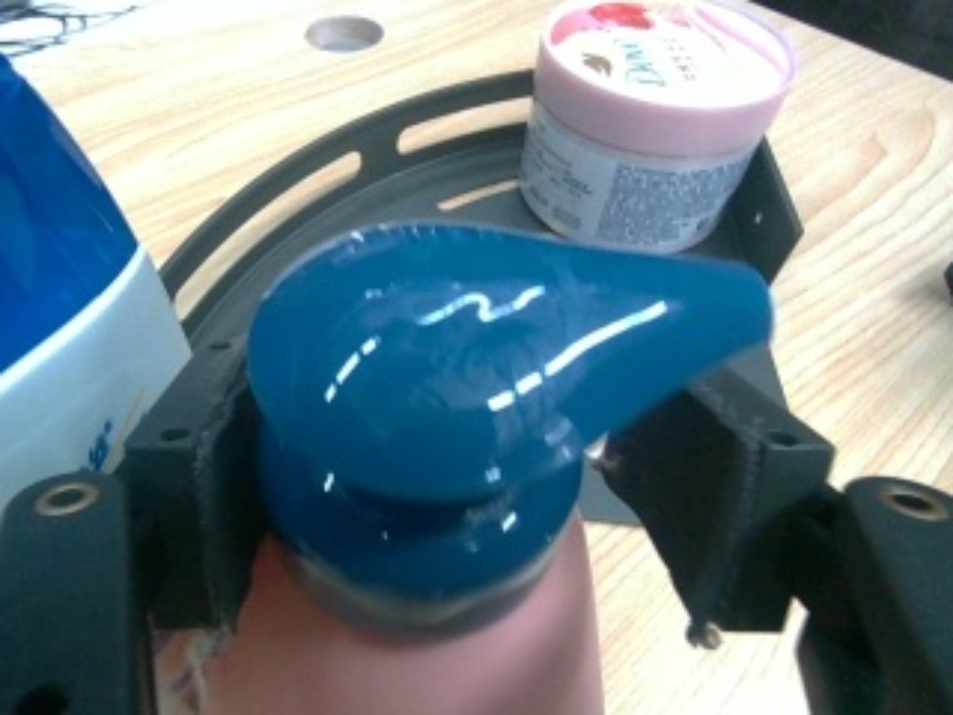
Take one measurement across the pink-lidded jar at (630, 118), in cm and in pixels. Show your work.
Actual span ≈ 8.5 cm
Edge pixels: (533, 105), (760, 137)
Span in the image = √((760 − 533)² + (137 − 105)²) = 229 px
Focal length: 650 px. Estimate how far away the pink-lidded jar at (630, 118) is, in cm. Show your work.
Distance = focal length × actual span / span in the image = 650 × 8.5 / 229 = 24.1 cm
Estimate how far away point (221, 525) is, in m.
0.070
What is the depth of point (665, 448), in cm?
8.7
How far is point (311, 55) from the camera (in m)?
0.392
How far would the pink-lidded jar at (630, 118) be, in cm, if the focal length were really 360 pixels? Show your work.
Distance = focal length × actual span / span in the image = 360 × 8.5 / 229 = 13.4 cm
